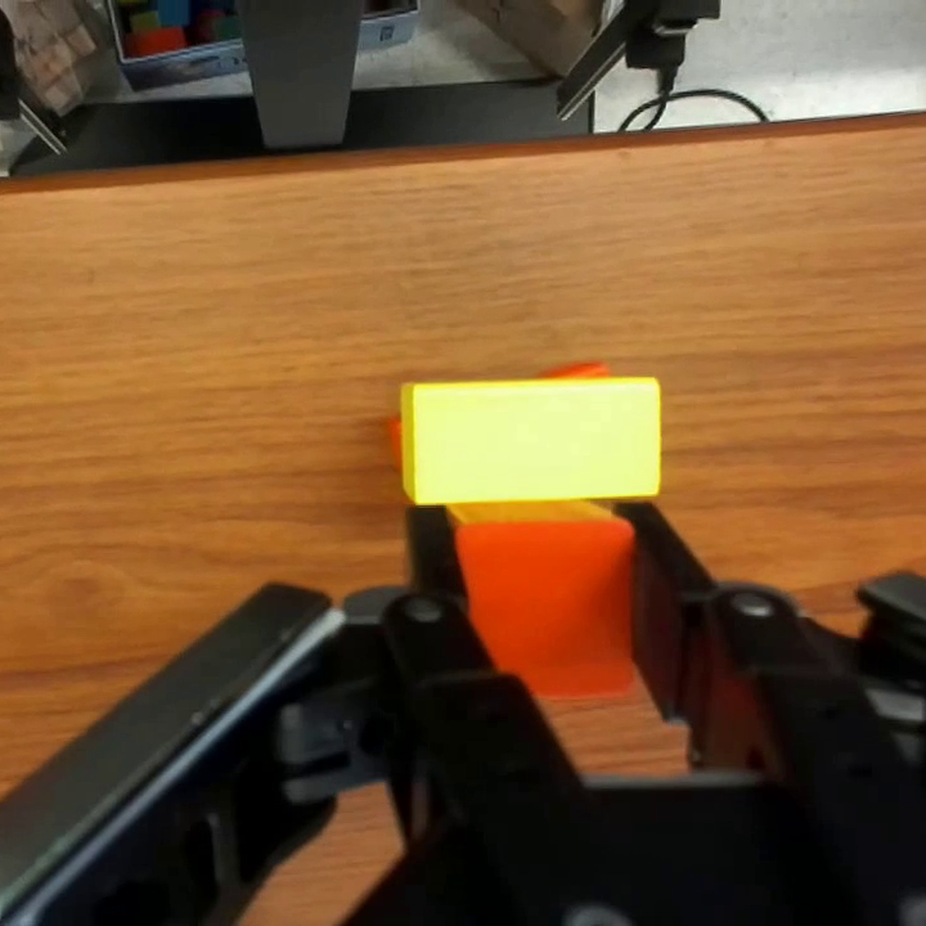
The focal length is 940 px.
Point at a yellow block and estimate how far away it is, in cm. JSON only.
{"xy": [534, 441], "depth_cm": 18.5}
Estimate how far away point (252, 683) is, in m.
0.109
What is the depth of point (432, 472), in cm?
18.5
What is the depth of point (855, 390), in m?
0.297
